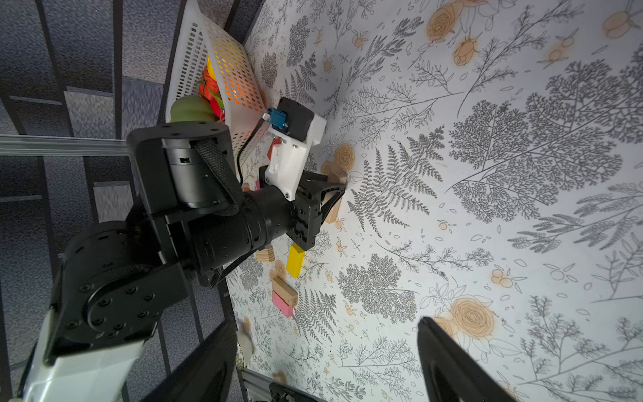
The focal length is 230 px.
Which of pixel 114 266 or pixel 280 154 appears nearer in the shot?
pixel 114 266

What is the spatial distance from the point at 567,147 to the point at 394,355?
0.293 m

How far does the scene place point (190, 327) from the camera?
0.695m

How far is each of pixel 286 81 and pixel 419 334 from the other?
1.380ft

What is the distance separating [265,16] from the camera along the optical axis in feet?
1.402

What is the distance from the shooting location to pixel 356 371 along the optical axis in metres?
0.372

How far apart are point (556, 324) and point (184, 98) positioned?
668mm

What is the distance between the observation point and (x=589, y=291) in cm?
17.9

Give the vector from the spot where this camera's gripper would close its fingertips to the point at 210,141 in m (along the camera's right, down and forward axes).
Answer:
(-0.091, -0.096, 0.083)

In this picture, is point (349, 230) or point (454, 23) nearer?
point (454, 23)

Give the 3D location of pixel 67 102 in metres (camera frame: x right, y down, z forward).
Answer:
(-0.612, -0.223, 0.534)

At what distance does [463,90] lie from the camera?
222mm

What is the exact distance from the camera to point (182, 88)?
0.567m

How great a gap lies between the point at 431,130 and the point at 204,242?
0.253 metres

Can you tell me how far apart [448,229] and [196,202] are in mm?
250

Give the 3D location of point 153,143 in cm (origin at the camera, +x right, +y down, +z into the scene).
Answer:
(-12.4, -4.0, 16.3)

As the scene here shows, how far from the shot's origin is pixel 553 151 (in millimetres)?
184

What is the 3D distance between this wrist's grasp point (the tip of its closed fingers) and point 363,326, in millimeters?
290

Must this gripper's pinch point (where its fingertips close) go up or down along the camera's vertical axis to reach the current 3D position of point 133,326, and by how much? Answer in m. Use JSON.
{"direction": "down", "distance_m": 0.039}

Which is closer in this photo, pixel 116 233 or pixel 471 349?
pixel 116 233

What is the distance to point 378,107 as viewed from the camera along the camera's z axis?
28.8 cm

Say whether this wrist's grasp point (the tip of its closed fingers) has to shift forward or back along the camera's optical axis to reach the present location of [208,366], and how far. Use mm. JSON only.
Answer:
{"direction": "back", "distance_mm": 18}

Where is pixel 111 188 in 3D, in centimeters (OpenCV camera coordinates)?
(-64.7, -3.9, 68.1)

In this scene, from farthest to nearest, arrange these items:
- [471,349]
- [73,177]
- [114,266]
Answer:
1. [73,177]
2. [471,349]
3. [114,266]

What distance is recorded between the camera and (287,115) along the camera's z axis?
236 mm

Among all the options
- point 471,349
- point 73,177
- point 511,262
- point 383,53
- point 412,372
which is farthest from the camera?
point 73,177

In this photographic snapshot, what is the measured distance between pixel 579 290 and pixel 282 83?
46.0 centimetres
